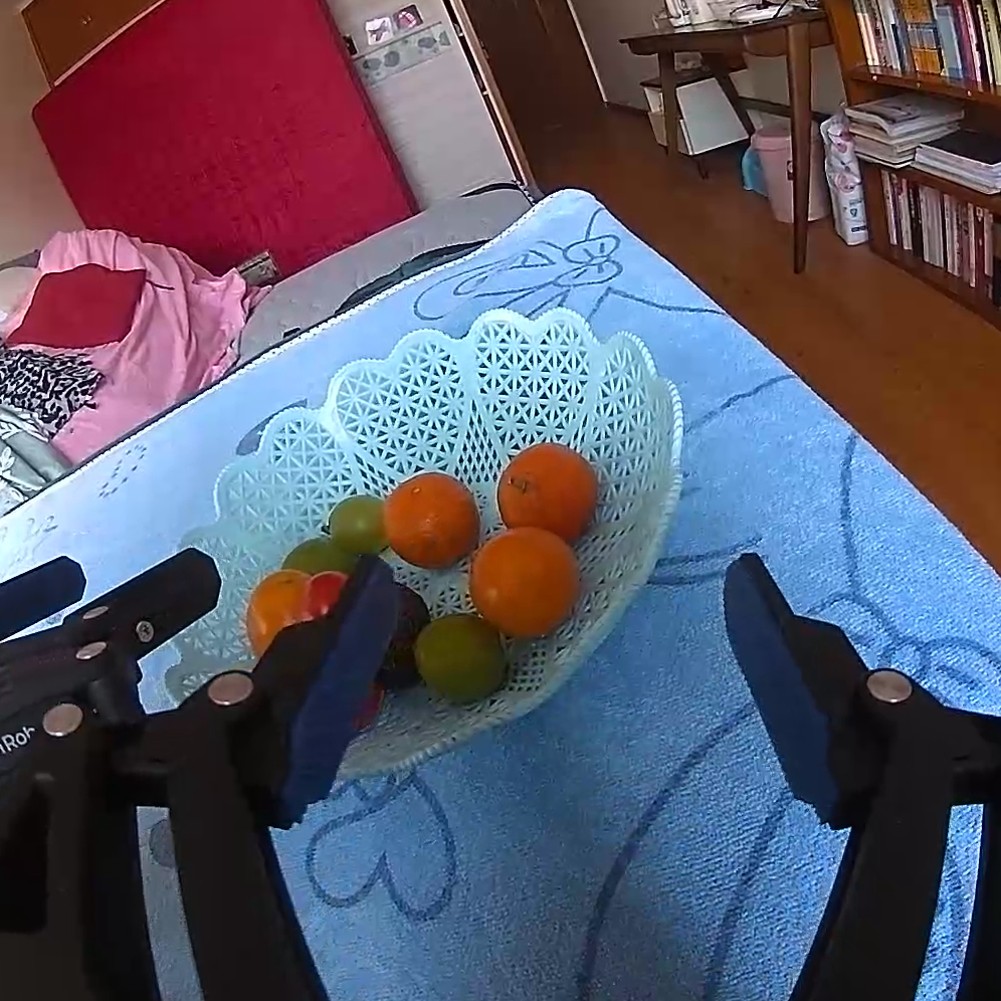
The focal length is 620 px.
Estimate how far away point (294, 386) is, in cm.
45.2
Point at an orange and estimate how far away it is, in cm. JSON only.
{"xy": [524, 574], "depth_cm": 18.5}
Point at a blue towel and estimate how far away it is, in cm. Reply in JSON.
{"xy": [608, 873], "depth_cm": 13.3}
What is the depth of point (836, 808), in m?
0.059
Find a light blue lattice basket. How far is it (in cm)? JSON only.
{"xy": [440, 406], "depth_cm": 30.0}
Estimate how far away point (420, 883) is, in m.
0.144
